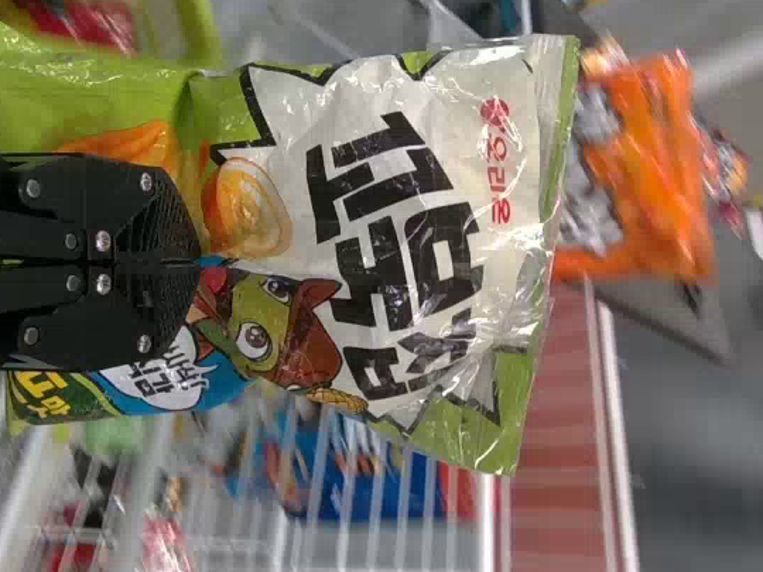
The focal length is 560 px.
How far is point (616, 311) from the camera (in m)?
1.106
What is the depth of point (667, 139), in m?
0.367
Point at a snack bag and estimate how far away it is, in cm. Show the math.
Position in the image: (636, 205)
Edges: (632, 274), (635, 62)
Span in the image = √((635 − 632)² + (274 − 62)²) = 212 px
True span ≈ 14.9 cm
Distance from the camera = focal length × true span / span in the image = 560 × 14.9 / 212 = 39.4 cm
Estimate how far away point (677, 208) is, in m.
0.356
